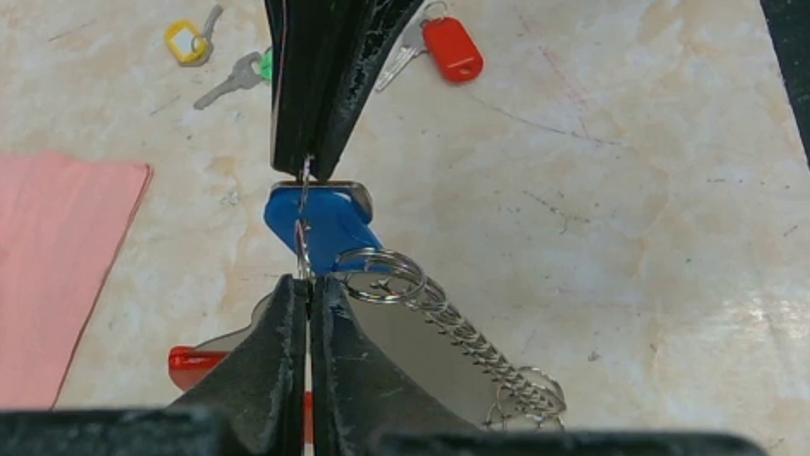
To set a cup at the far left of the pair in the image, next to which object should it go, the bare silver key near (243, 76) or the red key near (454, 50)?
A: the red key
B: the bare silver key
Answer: B
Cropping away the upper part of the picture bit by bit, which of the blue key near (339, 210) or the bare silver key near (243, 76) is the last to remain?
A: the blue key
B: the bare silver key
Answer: A
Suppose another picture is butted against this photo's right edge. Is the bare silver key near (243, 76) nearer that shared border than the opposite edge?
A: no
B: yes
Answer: A
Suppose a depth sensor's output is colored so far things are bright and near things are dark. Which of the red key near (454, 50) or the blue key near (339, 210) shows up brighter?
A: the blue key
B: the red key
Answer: B
